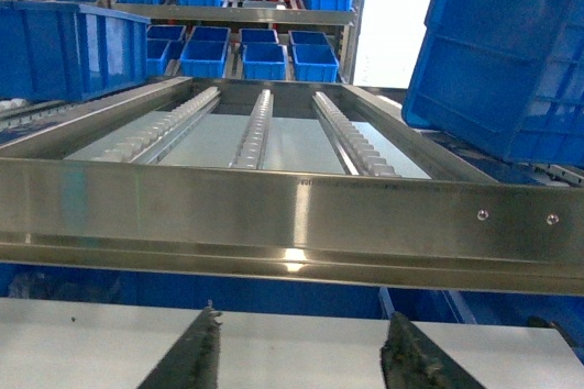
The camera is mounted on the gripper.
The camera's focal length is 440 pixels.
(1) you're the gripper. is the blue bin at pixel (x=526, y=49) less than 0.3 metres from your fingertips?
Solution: No.
